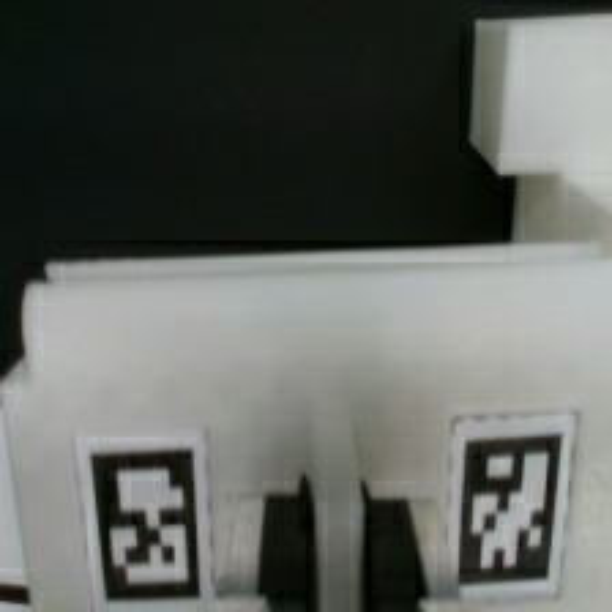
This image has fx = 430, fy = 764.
Q1. am i right that the surface at x=484, y=383 is further from camera than the surface at x=331, y=99
A1. No

